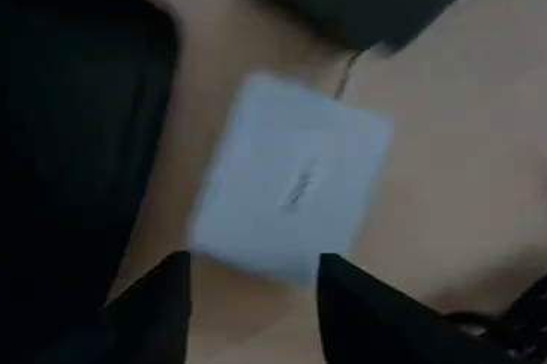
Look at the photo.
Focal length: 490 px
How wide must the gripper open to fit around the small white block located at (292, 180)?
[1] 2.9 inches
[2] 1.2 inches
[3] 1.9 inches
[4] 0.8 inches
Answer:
3
